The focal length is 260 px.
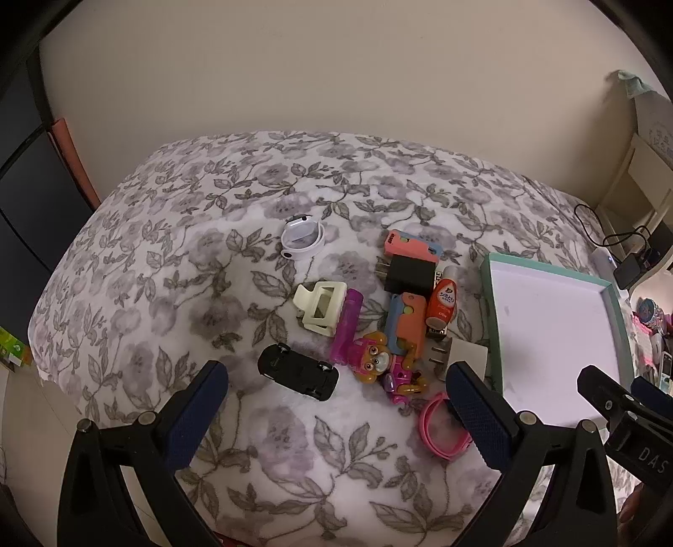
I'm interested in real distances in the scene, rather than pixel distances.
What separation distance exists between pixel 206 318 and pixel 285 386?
13.4 centimetres

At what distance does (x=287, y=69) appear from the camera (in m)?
0.420

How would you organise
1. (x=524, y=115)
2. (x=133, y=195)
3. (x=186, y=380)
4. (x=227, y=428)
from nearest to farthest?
(x=227, y=428)
(x=186, y=380)
(x=524, y=115)
(x=133, y=195)

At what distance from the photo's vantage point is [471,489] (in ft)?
0.557

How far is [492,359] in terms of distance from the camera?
0.236 metres

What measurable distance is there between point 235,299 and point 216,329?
1.69 inches

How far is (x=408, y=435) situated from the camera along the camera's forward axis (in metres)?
0.209

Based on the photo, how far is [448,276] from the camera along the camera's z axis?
29.8 centimetres

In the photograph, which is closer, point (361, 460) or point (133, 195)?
point (361, 460)

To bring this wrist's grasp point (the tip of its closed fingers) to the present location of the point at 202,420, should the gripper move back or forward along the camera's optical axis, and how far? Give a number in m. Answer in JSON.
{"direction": "back", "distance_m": 0.051}

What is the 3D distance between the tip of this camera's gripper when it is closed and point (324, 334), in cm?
13.4

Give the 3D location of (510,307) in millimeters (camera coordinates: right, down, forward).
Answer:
(219, 23, 272)

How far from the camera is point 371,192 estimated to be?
382 mm

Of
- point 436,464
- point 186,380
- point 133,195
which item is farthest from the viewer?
point 133,195

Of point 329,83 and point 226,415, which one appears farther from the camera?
point 329,83

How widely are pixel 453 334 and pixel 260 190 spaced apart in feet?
1.204

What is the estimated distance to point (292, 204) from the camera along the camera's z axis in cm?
36.3

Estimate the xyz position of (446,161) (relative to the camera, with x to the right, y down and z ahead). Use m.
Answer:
(0.225, -0.262, 0.448)

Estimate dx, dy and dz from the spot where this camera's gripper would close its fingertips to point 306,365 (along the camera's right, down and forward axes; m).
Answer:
(-0.026, 0.035, 0.098)

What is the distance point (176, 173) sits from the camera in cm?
47.5

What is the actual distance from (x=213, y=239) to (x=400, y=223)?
27.2 centimetres

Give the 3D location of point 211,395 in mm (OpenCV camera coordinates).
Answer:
(-50, 43, 90)

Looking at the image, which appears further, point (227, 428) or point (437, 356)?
point (437, 356)

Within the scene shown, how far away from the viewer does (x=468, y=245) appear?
328mm

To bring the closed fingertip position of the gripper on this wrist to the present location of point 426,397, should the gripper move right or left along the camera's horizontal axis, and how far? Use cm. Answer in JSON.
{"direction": "right", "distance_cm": 8.9}

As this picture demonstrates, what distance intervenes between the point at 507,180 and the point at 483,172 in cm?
5.7

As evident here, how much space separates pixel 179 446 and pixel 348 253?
28.8 centimetres
